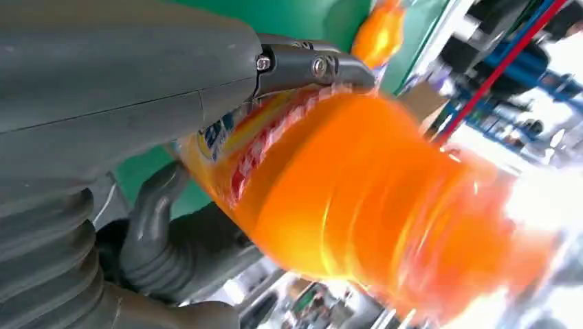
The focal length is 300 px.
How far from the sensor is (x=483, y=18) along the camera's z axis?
865 millimetres

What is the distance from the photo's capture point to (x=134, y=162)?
356 millimetres

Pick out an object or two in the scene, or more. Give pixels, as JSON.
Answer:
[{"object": "bottle", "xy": [358, 193]}]

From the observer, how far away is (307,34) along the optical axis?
436mm
